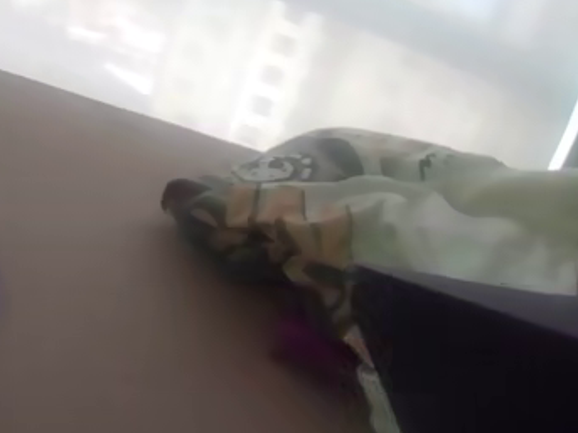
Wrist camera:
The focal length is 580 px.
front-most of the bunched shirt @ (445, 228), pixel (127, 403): pixel (127, 403)
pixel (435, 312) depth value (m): 0.084
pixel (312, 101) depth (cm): 78.3
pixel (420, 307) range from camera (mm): 87
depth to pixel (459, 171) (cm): 37.4
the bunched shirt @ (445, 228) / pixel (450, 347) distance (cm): 25.2
